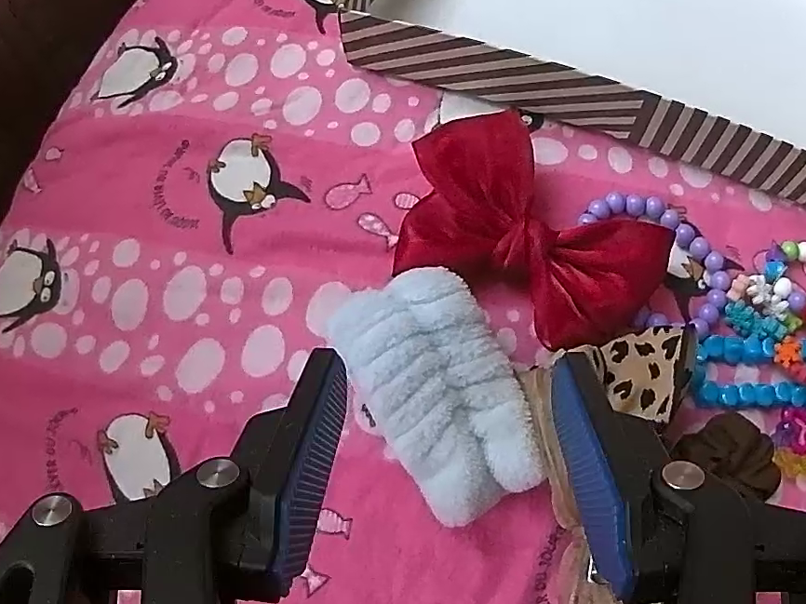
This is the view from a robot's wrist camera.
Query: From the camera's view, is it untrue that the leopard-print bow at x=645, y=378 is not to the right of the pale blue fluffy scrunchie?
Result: Yes.
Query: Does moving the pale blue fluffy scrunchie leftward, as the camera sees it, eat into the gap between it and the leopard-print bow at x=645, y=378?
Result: No.
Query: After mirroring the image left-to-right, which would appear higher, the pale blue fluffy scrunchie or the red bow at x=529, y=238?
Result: The red bow.
